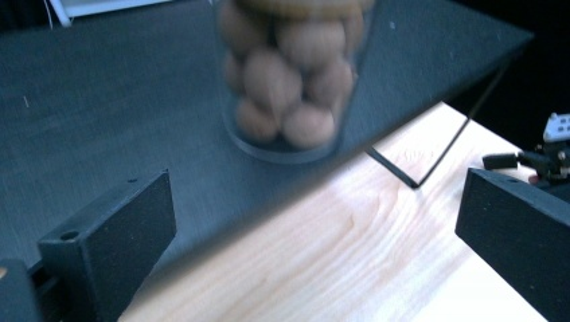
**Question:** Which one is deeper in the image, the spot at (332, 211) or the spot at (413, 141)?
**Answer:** the spot at (413, 141)

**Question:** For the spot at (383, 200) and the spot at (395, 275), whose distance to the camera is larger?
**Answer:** the spot at (383, 200)

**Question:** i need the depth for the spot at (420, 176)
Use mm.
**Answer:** 423mm

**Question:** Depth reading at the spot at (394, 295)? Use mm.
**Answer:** 312mm

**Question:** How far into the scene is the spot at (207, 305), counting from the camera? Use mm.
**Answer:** 290mm

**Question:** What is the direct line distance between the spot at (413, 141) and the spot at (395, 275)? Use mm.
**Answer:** 229mm

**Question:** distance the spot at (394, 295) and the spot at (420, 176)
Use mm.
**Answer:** 183mm

